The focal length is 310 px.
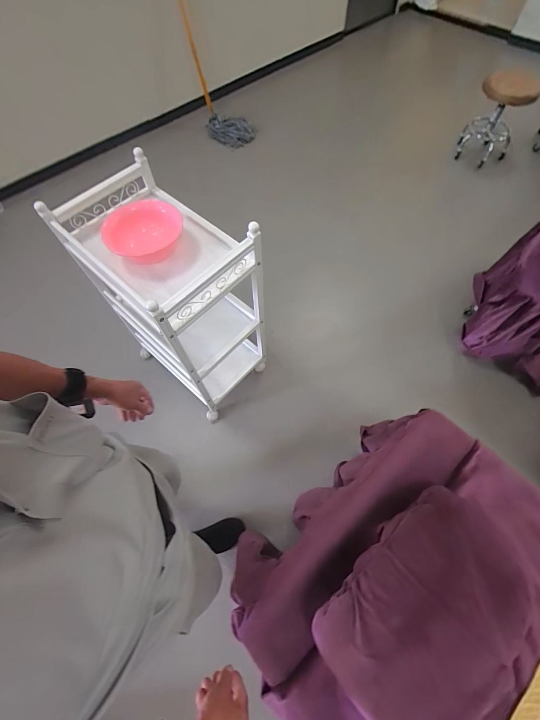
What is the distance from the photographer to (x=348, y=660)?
493 millimetres

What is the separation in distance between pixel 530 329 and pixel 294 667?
55.05 inches

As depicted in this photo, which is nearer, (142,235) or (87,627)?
(87,627)

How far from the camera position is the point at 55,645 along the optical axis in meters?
0.21

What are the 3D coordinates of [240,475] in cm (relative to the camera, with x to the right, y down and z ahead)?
(-12.8, 51.1, 136.1)

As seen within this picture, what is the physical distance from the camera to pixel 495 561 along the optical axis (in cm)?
54.4

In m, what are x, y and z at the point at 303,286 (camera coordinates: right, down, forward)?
(0.198, -0.429, 1.795)

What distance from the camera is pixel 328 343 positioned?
159.4 centimetres

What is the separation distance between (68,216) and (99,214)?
87 millimetres

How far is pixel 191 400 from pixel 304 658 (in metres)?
1.04

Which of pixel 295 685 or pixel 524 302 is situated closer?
pixel 295 685

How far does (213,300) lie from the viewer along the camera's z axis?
856mm

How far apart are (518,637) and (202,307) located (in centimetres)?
90.8

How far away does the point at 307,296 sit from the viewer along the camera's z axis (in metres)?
1.81

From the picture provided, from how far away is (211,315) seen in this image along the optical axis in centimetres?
114.6

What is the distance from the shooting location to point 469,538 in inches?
21.94

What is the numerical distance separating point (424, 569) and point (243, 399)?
1.07 metres

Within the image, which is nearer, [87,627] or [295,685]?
[87,627]

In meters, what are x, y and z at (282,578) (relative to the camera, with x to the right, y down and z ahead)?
(0.026, 0.465, 0.656)

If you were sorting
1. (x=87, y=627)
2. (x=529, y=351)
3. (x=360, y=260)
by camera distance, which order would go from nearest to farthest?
(x=87, y=627)
(x=529, y=351)
(x=360, y=260)

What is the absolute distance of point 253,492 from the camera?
4.323 feet

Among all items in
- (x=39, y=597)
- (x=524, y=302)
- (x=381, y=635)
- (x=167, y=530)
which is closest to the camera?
(x=39, y=597)

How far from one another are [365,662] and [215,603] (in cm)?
69.0
